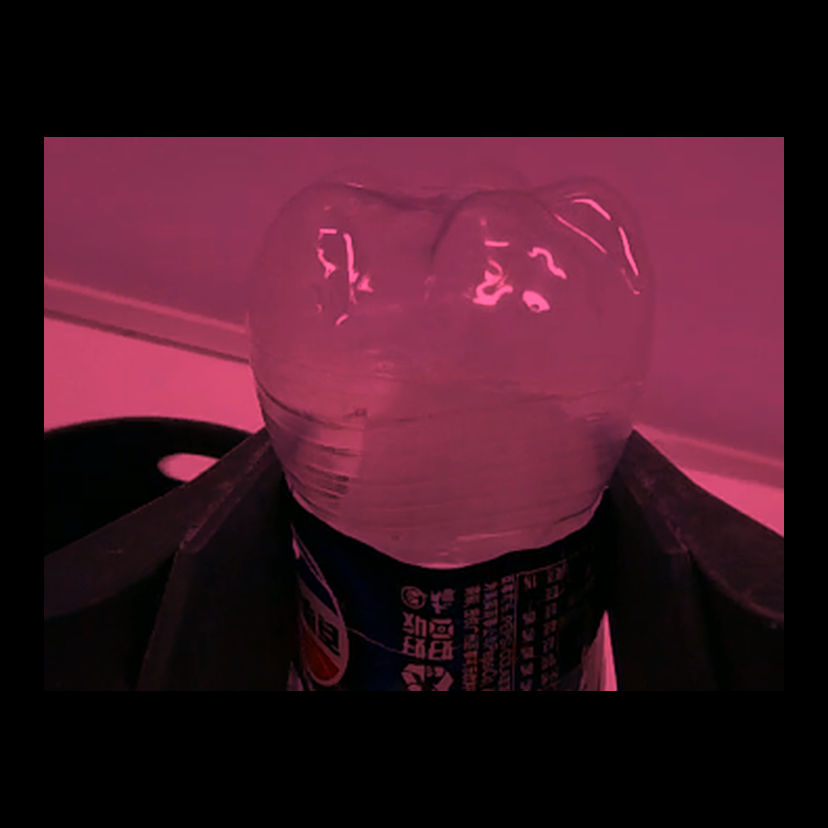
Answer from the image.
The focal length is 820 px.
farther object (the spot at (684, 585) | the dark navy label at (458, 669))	The dark navy label at (458, 669)
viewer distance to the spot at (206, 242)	618 mm
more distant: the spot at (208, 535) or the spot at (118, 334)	The spot at (118, 334)
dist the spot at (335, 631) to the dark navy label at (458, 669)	18 mm
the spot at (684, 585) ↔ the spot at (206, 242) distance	581 mm
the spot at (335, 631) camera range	120 mm
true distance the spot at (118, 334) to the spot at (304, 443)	586 mm
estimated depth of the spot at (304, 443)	115 mm
